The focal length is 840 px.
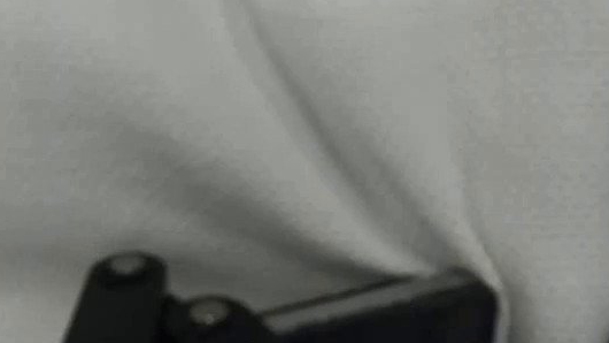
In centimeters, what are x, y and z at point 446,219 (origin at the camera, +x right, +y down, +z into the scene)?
(2.4, 0.8, 14.0)

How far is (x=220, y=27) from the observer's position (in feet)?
0.48

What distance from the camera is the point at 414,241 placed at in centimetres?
14.5

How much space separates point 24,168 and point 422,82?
0.07m

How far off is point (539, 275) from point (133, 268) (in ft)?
0.21

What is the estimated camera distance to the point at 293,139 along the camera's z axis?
0.15m

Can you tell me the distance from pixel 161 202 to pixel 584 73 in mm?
74

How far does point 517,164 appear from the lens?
0.443 ft

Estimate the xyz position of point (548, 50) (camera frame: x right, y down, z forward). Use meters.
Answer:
(0.038, -0.019, 0.132)

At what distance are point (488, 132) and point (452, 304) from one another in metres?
0.03

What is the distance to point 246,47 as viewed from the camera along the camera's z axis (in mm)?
146

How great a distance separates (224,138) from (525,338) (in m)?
0.06

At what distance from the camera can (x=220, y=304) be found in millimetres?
120

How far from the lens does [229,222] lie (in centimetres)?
15.0

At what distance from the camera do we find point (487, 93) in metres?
0.14

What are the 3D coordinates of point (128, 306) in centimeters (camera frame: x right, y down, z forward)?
(-2.5, 1.9, 11.9)

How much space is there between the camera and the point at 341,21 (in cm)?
13.9

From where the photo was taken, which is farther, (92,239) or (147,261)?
(92,239)
